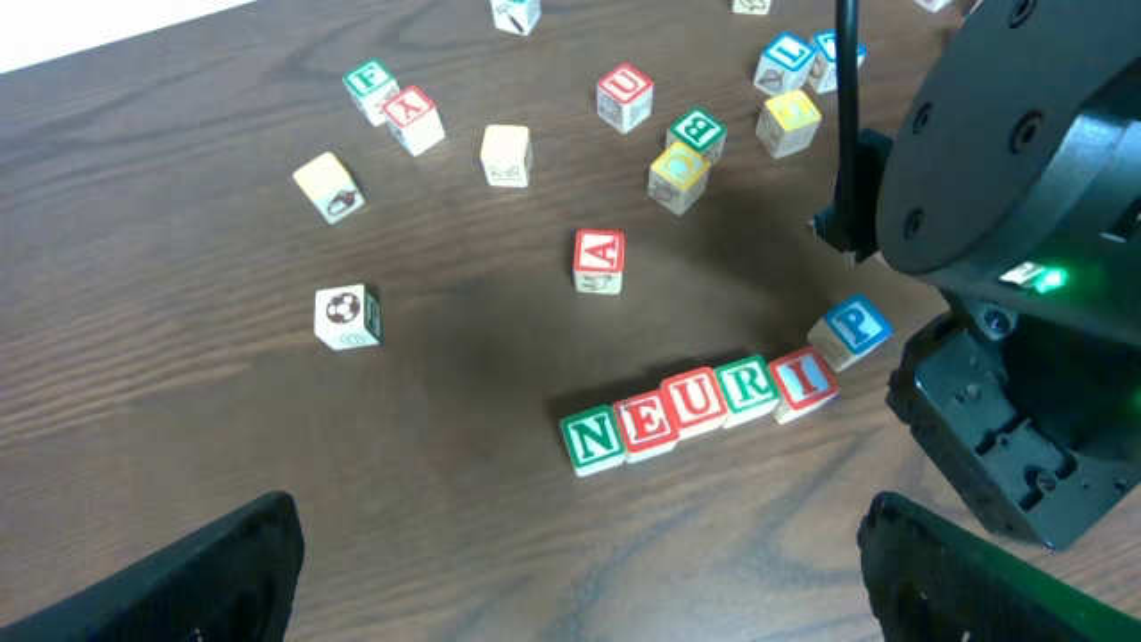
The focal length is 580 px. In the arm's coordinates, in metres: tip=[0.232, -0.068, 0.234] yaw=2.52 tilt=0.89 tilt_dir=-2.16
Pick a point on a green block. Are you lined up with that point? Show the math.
Green block: pixel (592, 437)
Spot straight below the gripper: (587, 569)
Error right in the image ≈ 0.004 m
Error up in the image ≈ 0.065 m
Image right, in the arm's axes = (cos(yaw), sin(yaw)) = (cos(2.52), sin(2.52)) = (-0.813, 0.582)
Image up, in the arm's axes = (-sin(yaw), cos(yaw)) = (-0.582, -0.813)
Move = error right * image right + error up * image up = 0.004 * (-0.813, 0.582) + 0.065 * (-0.582, -0.813) = (-0.041, -0.051) m
Target = tip + move = (0.232, -0.068) + (-0.041, -0.051) = (0.191, -0.119) m
Distance to move = sqrt((-0.041)^2 + (-0.051)^2) = 0.065 m
Lined up (within 0.02 m)? 0.065 >= 0.02, so no
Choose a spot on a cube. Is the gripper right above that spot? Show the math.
Cube: pixel (346, 311)
Spot straight below the gripper: (587, 569)
Error right in the image ≈ -0.145 m
Error up in the image ≈ 0.141 m
Image right, in the arm's axes = (cos(yaw), sin(yaw)) = (cos(2.52), sin(2.52)) = (-0.813, 0.582)
Image up, in the arm's axes = (-sin(yaw), cos(yaw)) = (-0.582, -0.813)
Move = error right * image right + error up * image up = -0.145 * (-0.813, 0.582) + 0.141 * (-0.582, -0.813) = (0.036, -0.199) m
Target = tip + move = (0.232, -0.068) + (0.036, -0.199) = (0.268, -0.267) m
Distance to move = sqrt(0.036^2 + (-0.199)^2) = 0.202 m
Lined up (within 0.02 m)? 0.202 >= 0.02, so no
